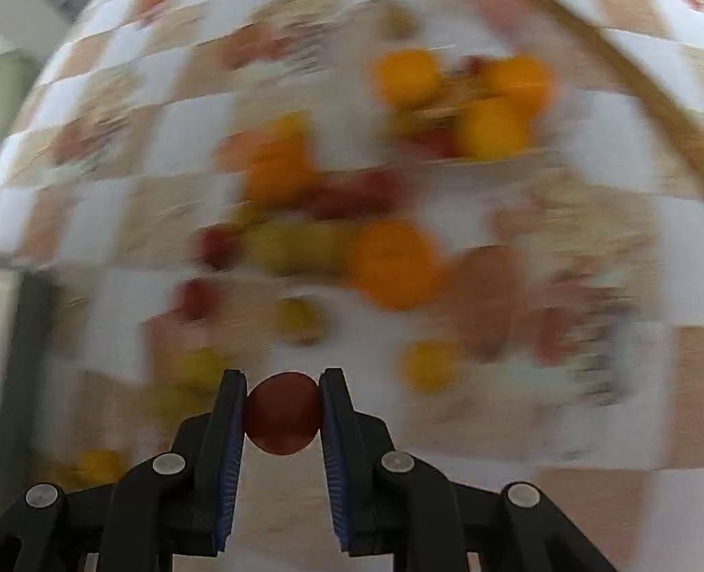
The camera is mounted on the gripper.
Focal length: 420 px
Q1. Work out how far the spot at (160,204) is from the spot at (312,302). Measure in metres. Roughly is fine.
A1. I get 0.13 metres.

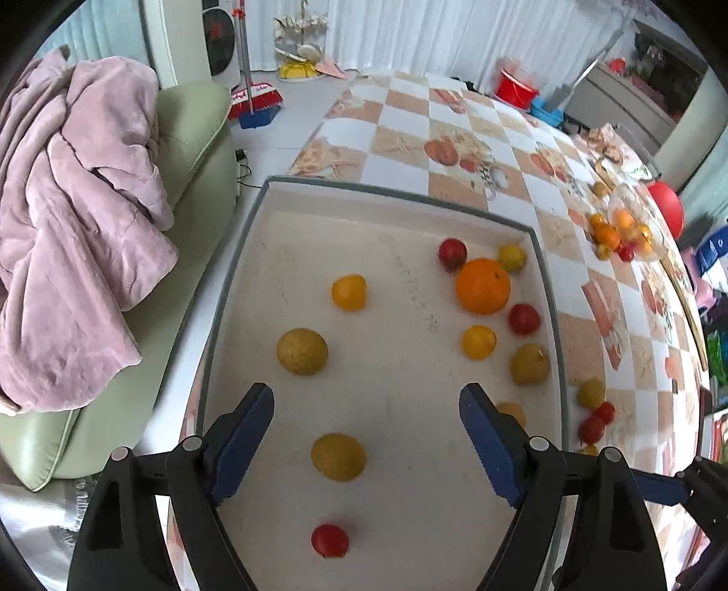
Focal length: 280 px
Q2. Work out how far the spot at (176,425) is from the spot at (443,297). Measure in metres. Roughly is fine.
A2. I get 0.75 metres.

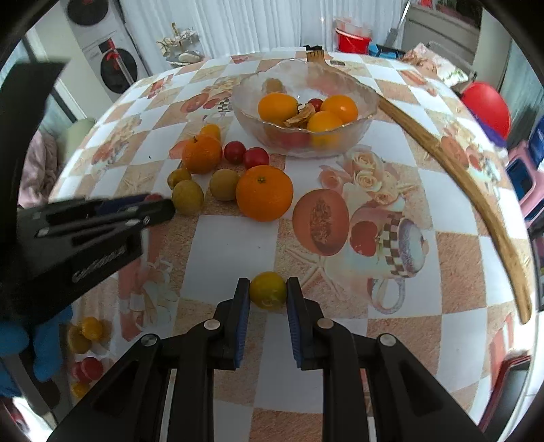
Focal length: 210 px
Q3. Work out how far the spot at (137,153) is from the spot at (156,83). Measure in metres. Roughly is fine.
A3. I get 0.26 metres.

